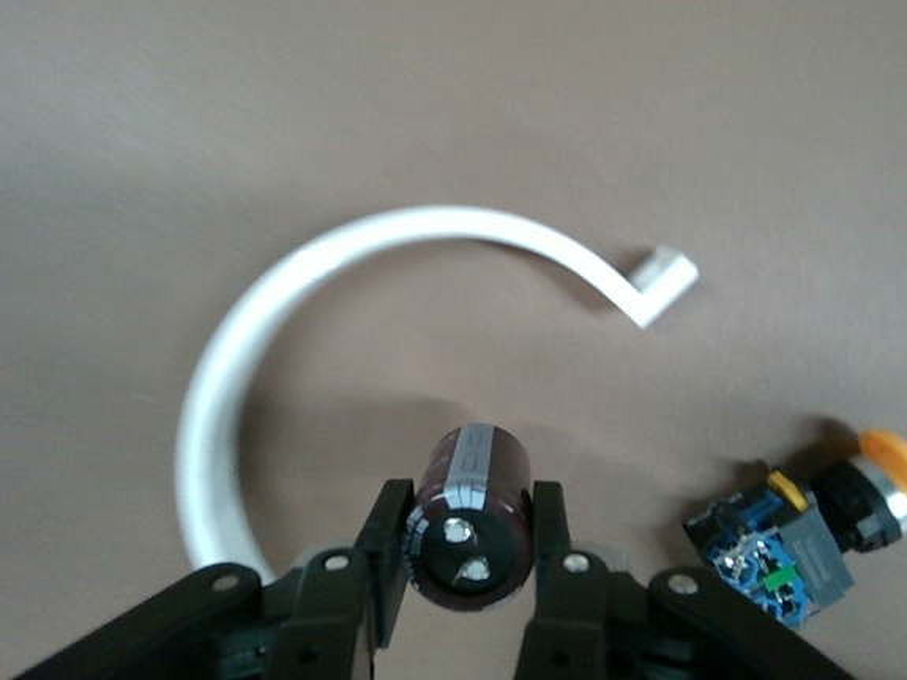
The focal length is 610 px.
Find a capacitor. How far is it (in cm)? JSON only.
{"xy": [467, 537], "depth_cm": 13.1}
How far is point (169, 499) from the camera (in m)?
0.200
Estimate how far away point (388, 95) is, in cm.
19.7
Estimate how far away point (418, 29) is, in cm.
19.7
